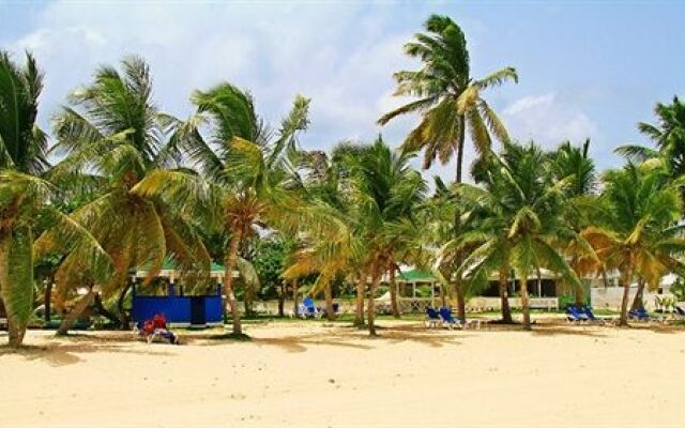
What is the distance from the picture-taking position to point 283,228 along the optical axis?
66.8ft

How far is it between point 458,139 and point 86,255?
15929 millimetres

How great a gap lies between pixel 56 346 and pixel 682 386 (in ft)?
41.1

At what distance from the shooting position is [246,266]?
31.0 metres

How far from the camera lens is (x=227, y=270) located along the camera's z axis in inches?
808

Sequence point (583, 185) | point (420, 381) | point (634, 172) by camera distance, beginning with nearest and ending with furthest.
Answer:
1. point (420, 381)
2. point (634, 172)
3. point (583, 185)

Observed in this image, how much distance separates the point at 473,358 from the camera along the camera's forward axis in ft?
54.8

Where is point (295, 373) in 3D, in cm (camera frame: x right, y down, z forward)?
(-81, 278, 1391)

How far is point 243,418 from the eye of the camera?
372 inches

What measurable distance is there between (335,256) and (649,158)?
66.7 feet

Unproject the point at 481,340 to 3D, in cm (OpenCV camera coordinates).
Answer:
(363, 333, 2100)

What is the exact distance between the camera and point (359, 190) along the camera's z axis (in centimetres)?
2230

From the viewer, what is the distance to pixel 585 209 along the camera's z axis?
2728cm

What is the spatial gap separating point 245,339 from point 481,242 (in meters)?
11.3

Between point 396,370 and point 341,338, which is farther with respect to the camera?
point 341,338

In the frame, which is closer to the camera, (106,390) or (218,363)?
(106,390)

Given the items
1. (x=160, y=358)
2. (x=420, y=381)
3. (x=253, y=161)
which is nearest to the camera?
(x=420, y=381)

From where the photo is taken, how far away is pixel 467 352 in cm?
1797

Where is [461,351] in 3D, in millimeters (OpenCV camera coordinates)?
(2711, 3124, 18188)

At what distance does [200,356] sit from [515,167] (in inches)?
542

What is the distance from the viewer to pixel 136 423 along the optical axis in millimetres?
9125

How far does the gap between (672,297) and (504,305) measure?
13.7 metres

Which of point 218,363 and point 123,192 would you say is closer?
point 218,363
